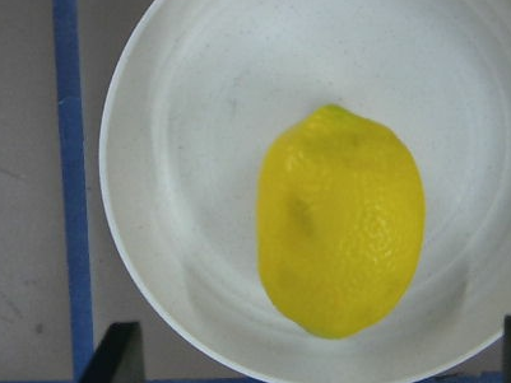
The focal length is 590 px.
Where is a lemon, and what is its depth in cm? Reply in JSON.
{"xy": [339, 204], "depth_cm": 20.3}
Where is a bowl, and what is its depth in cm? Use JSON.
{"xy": [381, 10], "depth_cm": 24.7}
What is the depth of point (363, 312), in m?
0.212
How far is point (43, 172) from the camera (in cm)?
25.7
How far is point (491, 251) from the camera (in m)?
0.264
